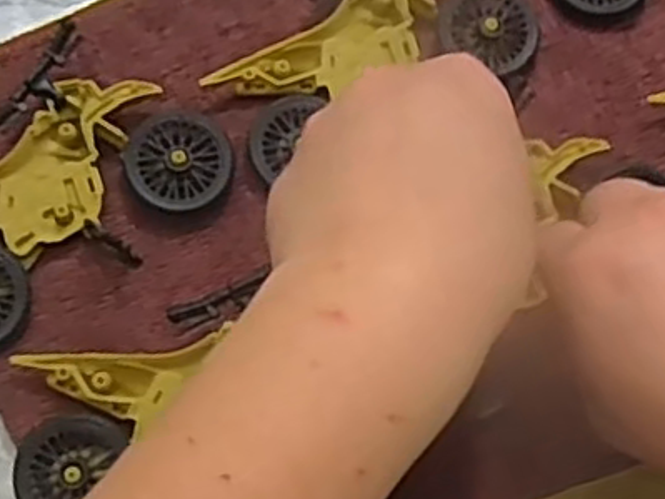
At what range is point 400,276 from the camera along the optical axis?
0.745 feet

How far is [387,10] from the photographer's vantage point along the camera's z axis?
377mm

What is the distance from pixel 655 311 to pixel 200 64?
7.46 inches

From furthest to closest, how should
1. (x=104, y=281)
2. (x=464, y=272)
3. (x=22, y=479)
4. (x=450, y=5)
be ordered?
(x=450, y=5), (x=104, y=281), (x=22, y=479), (x=464, y=272)

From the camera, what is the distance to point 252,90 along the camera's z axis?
1.182ft

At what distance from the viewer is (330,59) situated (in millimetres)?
368

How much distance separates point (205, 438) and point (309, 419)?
0.023 meters

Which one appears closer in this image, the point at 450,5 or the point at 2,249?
the point at 2,249

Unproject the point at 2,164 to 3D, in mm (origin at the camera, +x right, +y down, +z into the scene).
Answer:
(-115, -30, 340)

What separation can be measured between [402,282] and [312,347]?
26 mm

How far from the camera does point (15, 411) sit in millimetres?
316

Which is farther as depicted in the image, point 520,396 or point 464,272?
point 520,396

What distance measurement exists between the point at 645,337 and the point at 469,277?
5.8cm

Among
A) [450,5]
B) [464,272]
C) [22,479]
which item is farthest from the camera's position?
[450,5]

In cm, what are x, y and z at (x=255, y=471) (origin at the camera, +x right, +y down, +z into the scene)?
(-1.6, 4.6, 20.5)

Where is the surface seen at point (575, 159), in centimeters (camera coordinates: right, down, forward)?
(8.5, -3.1, 35.9)

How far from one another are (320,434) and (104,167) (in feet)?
0.559

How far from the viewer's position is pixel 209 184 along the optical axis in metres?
0.347

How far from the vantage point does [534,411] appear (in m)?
0.326

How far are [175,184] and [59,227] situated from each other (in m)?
0.043

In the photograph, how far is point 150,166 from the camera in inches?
13.54

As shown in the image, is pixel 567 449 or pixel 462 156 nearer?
pixel 462 156

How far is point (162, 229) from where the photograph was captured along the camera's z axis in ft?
1.130
